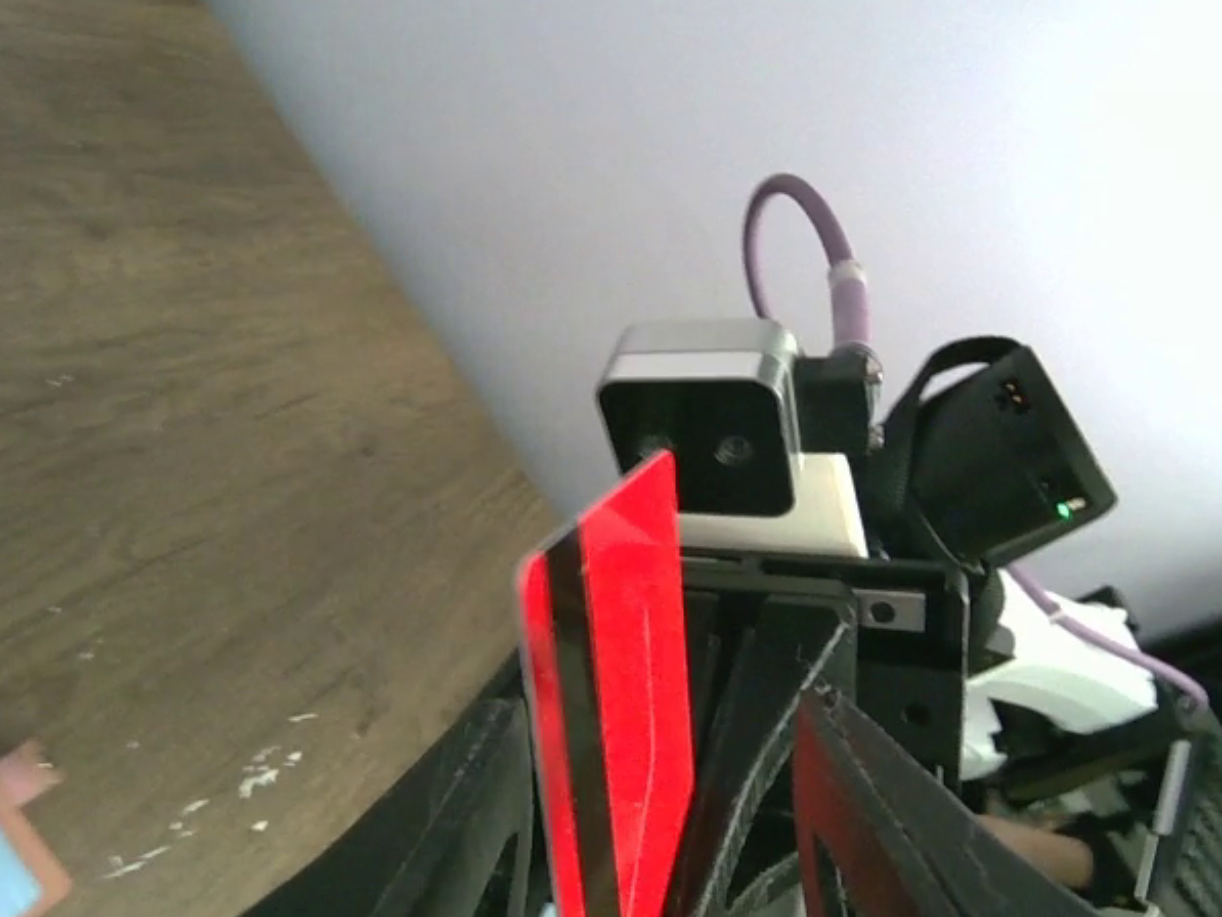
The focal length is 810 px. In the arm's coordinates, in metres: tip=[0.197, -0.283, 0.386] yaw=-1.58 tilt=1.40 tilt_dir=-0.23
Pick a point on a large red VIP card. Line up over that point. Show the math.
Large red VIP card: at (602, 588)
Going straight down, the gripper lands at: (571, 782)
Gap right in the picture ≈ -0.007 m, ignoring height (the point only appears right of the landing spot because of the viewpoint)
Gap up in the picture ≈ 0.022 m
Picture right, in the arm's axes = (cos(yaw), sin(yaw)) = (cos(-1.58), sin(-1.58)) = (-0.009, -1.000)
Picture up, in the arm's axes = (-sin(yaw), cos(yaw)) = (1.000, -0.009)
Move = gap right × picture right + gap up × picture up = -0.007 × (-0.009, -1.000) + 0.022 × (1.000, -0.009) = (0.022, 0.007) m
New position = tip + move = (0.197, -0.283) + (0.022, 0.007) = (0.219, -0.276) m
Length of the move = √(0.022² + 0.007²) = 0.023 m
Lined up to begin with (within 0.02 m)? 0.023 ≥ 0.02, so no
